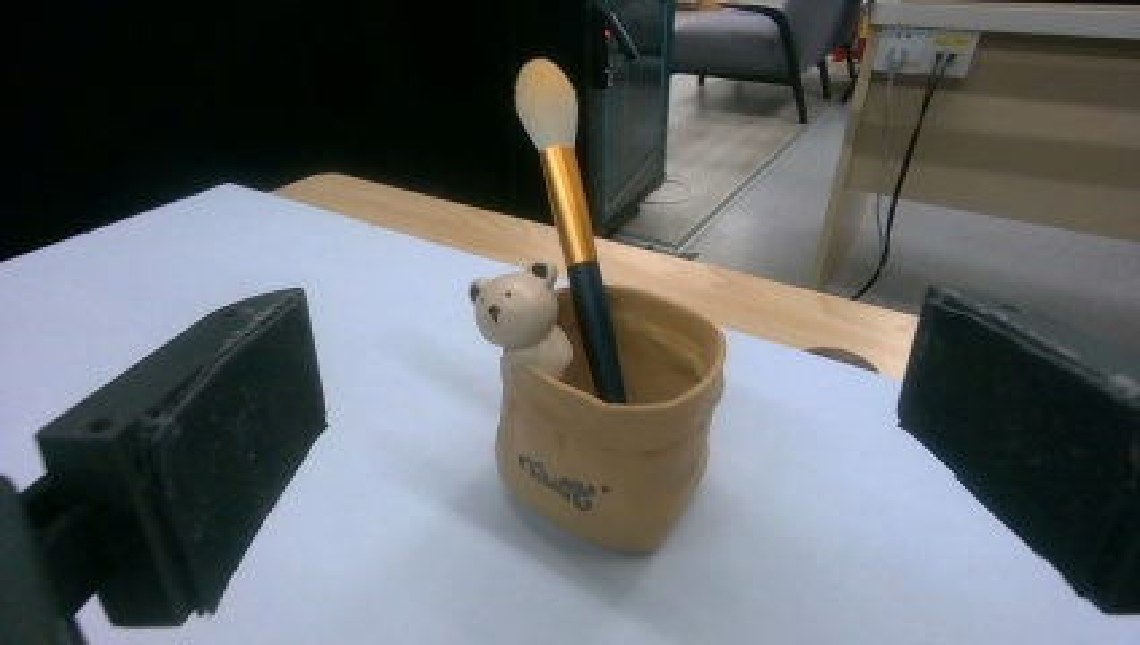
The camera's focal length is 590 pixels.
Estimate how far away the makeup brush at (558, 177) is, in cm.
23.2
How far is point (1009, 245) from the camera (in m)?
1.896
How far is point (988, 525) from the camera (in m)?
0.221
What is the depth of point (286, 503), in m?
0.243
